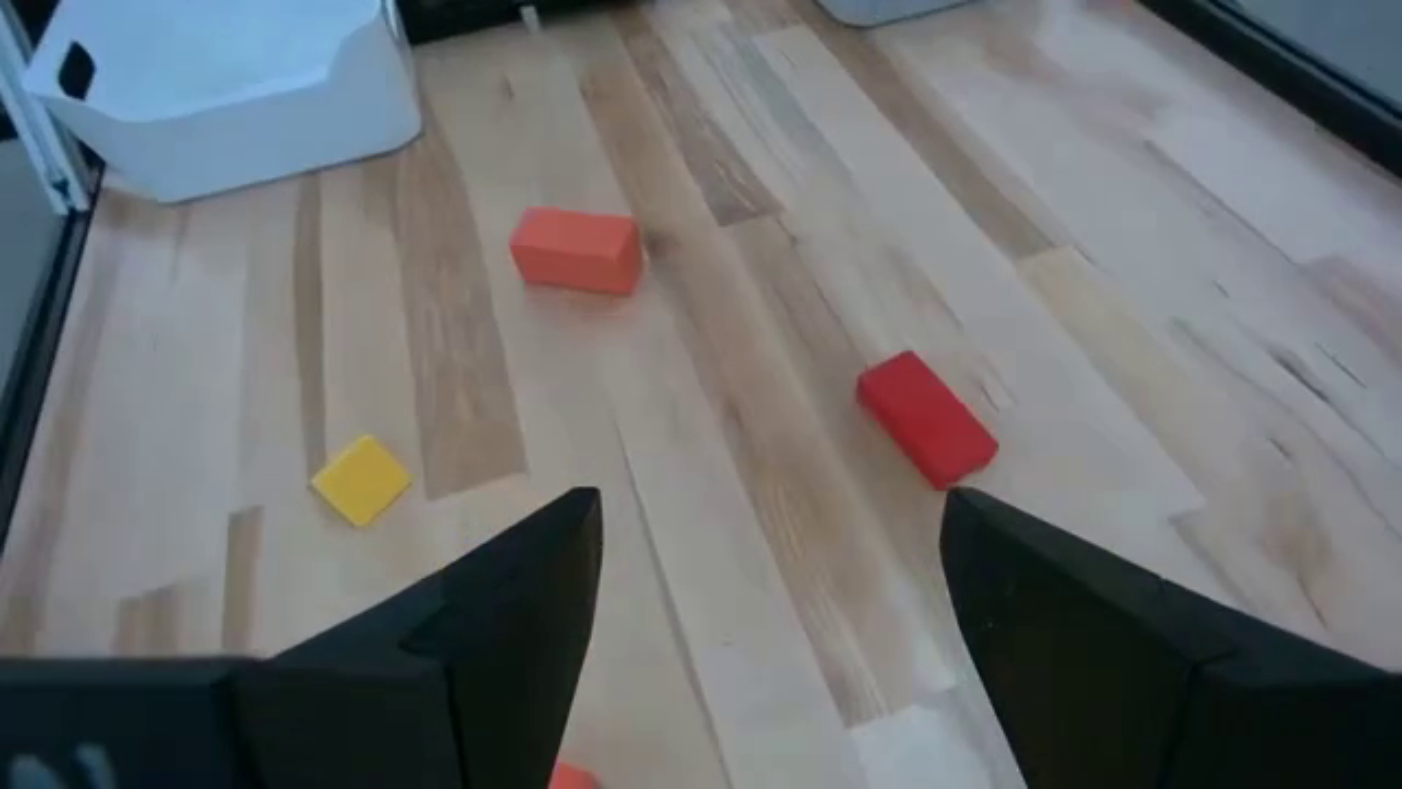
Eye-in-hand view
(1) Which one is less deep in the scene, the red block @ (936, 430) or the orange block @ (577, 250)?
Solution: The red block
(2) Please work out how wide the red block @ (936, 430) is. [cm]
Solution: ~3.3 cm
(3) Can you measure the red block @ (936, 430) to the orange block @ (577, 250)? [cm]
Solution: ~19.4 cm
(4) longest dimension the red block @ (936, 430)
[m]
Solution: ~0.062 m
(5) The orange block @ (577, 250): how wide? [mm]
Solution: ~38 mm
